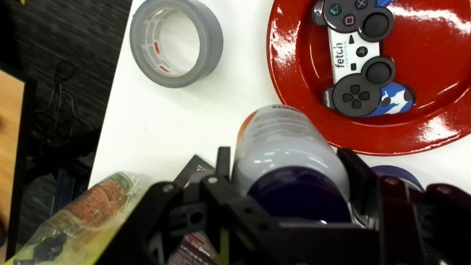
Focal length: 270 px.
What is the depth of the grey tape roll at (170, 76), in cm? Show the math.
Real size ≈ 11.1 cm
Opposite edges: (130, 43), (223, 43)
Size in pixels = 223 - 130 = 93 px
Depth = focal length × real size / size in pixels = 270 × 11.1 / 93 = 32.2 cm
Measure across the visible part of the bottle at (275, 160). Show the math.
Real size ≈ 6.0 cm
Opposite edges: (235, 156), (345, 169)
Size in pixels = √((345 - 235)² + (169 - 156)²) = 111 px
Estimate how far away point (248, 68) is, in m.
0.348
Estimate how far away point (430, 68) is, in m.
0.298
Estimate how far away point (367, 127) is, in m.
0.322
